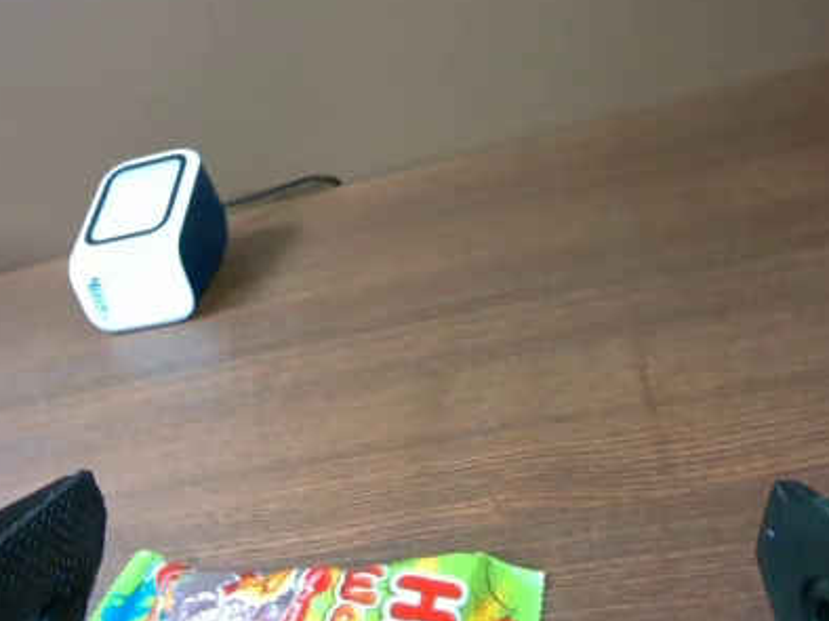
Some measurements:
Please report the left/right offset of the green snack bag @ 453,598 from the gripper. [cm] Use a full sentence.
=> The sideways correction needed to align the end effector with the green snack bag @ 453,598 is 0.7 centimeters right.
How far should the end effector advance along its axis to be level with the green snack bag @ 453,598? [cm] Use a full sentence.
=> Depth-wise, along the approach, the green snack bag @ 453,598 lies in front of the fingers by 9.4 centimeters.
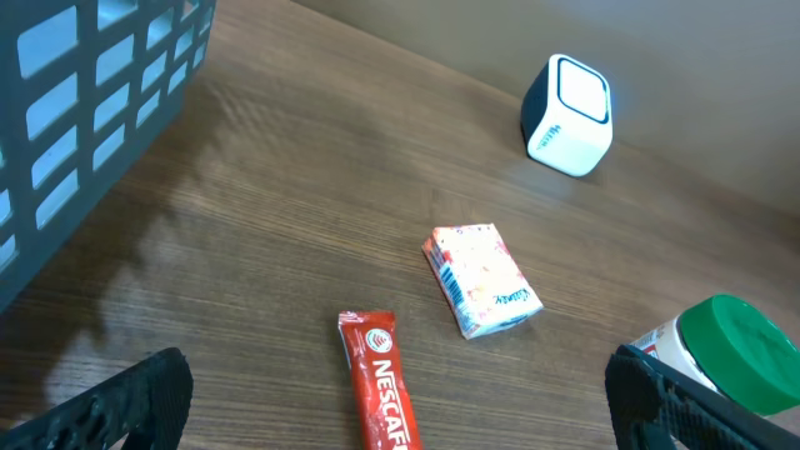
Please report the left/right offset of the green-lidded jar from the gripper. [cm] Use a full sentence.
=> The sideways correction needed to align the end effector with the green-lidded jar is 17.3 centimeters right.
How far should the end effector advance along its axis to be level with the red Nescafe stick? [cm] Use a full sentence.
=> Depth-wise, along the approach, the red Nescafe stick lies in front of the fingers by 6.5 centimeters.
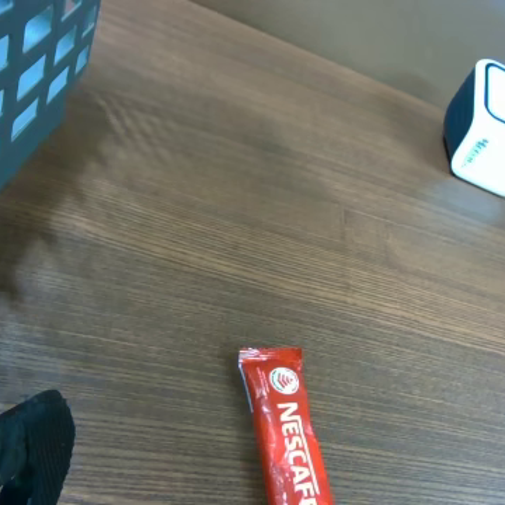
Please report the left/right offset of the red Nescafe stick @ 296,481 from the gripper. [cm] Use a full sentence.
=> The sideways correction needed to align the end effector with the red Nescafe stick is 0.4 centimeters left.
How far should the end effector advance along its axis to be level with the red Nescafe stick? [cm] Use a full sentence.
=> Depth-wise, along the approach, the red Nescafe stick lies in front of the fingers by 5.7 centimeters.
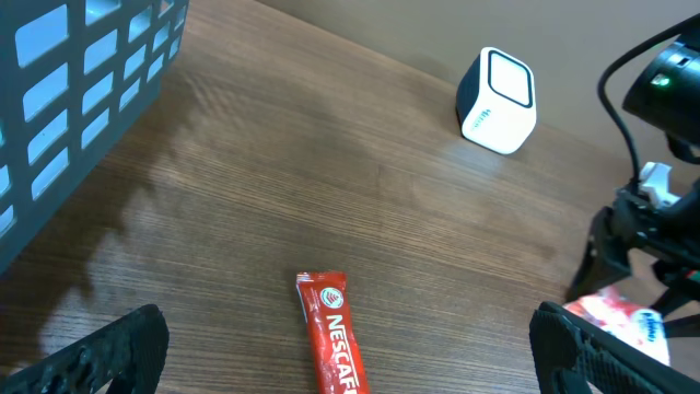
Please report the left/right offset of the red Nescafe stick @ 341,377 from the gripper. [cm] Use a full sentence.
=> The sideways correction needed to align the end effector with the red Nescafe stick is 0.4 centimeters left.
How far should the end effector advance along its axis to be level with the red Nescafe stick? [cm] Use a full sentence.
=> Depth-wise, along the approach, the red Nescafe stick lies in front of the fingers by 5.6 centimeters.
